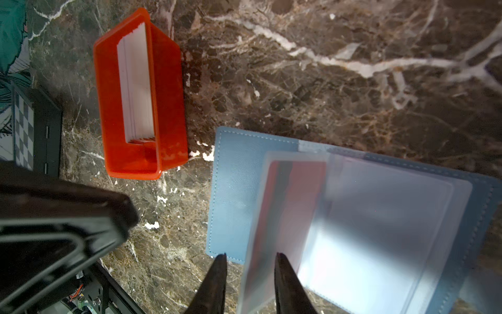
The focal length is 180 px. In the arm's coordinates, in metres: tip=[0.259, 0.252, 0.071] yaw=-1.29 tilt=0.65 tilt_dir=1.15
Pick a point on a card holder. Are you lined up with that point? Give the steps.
Card holder: at (233, 190)
Going straight down, the gripper lands at: (247, 264)
Error right in the image ≈ -0.031 m
Error up in the image ≈ 0.028 m
Image right, in the arm's axes = (cos(yaw), sin(yaw)) = (cos(-1.29), sin(-1.29)) = (0.277, -0.961)
Image up, in the arm's axes = (-sin(yaw), cos(yaw)) = (0.961, 0.277)
Move = error right * image right + error up * image up = -0.031 * (0.277, -0.961) + 0.028 * (0.961, 0.277) = (0.018, 0.038) m
Goal = tip + move = (0.259, 0.252) + (0.018, 0.038) = (0.277, 0.290) m
Distance to move = sqrt(0.018^2 + 0.038^2) = 0.042 m
Lined up (within 0.02 m)? 0.042 >= 0.02, so no
